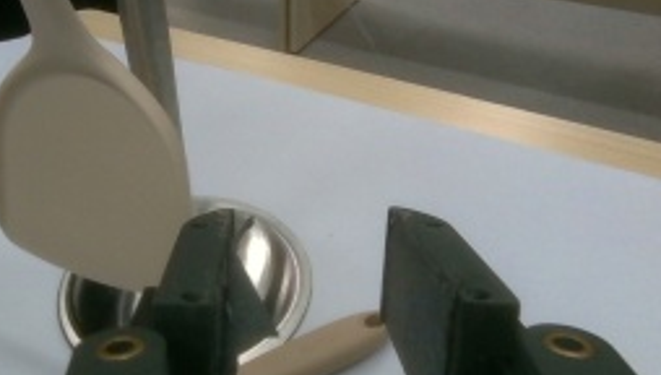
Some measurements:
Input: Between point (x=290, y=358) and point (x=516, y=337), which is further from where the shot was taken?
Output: point (x=290, y=358)
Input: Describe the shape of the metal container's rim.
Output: The metal container's rim is round.
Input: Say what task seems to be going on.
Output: The gripper seems to be handling kitchen utensils around a metal bowl, perhaps to pick one up or put one down.
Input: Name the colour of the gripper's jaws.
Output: The gripper's jaws are a very dark, blackish green.
